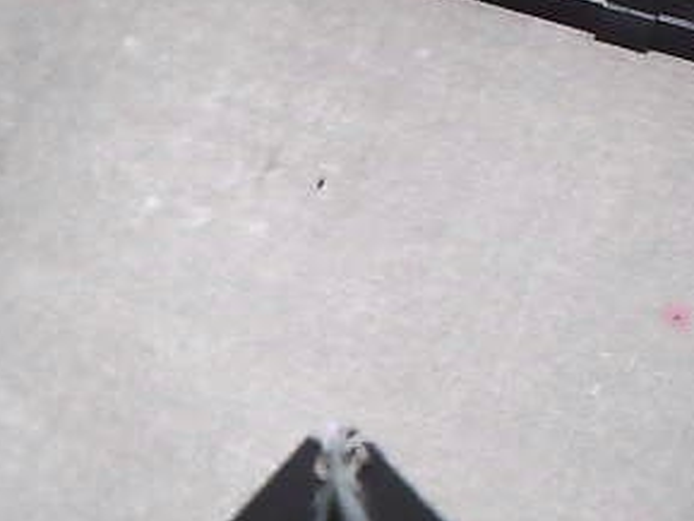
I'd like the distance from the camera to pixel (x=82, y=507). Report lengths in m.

0.439 meters

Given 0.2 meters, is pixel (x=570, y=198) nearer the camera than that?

no

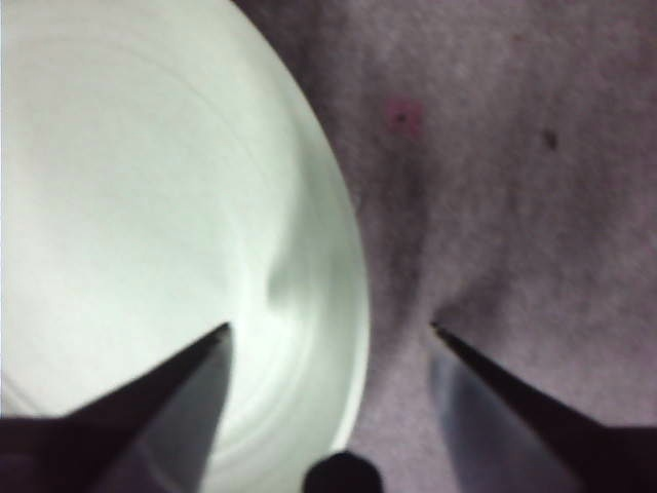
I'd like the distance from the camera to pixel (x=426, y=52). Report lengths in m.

0.122 meters

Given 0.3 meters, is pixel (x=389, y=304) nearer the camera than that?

yes

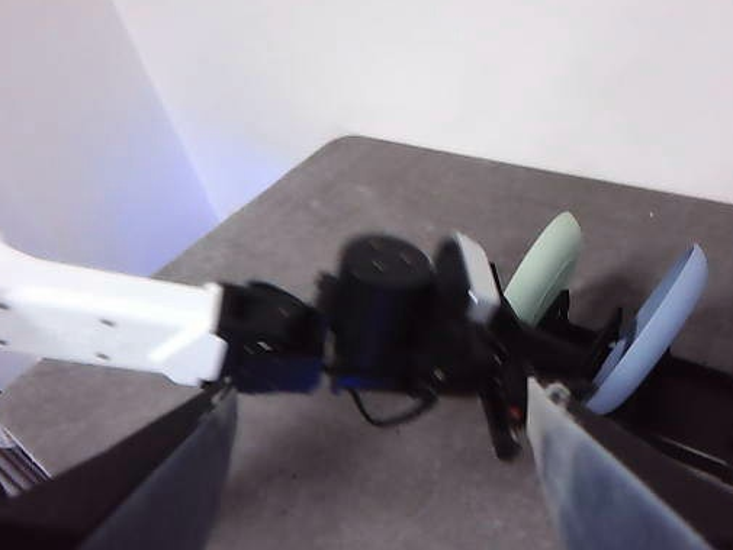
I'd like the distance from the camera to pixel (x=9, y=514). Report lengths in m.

0.080 meters

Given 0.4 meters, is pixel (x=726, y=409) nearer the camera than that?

no

